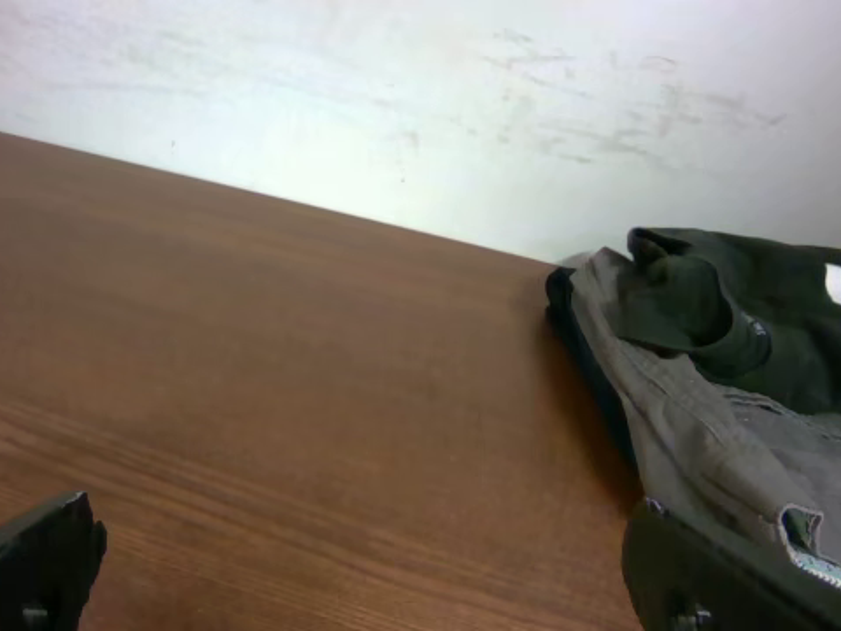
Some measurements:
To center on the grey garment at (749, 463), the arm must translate right.
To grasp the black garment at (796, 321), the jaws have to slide right.
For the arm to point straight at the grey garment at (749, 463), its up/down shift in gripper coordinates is 10.5 cm down.
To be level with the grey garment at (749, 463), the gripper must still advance 14.4 cm.
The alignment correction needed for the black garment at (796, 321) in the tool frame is 28.2 cm to the right and 8.6 cm down.
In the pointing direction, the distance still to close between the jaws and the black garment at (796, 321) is 26.2 cm.
